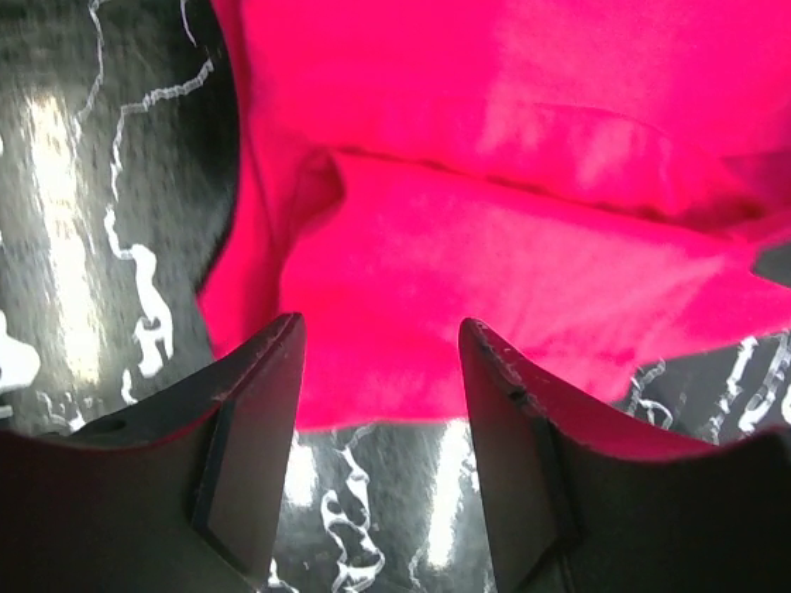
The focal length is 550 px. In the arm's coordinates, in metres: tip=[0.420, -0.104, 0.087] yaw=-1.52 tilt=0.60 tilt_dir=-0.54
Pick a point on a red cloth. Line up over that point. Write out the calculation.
Red cloth: pixel (542, 126)
Where the gripper would land: (326, 258)
Error right in the image ≈ 0.090 m
Error up in the image ≈ 0.043 m
Image right, in the arm's axes = (cos(yaw), sin(yaw)) = (cos(-1.52), sin(-1.52)) = (0.051, -0.999)
Image up, in the arm's axes = (-sin(yaw), cos(yaw)) = (0.999, 0.051)
Move = error right × image right + error up × image up = 0.090 × (0.051, -0.999) + 0.043 × (0.999, 0.051) = (0.048, -0.088) m
Goal = tip + move = (0.420, -0.104) + (0.048, -0.088) = (0.468, -0.192) m
Length of the move = √(0.048² + (-0.088)²) = 0.100 m
Already lined up (within 0.02 m)? 0.100 ≥ 0.02, so no
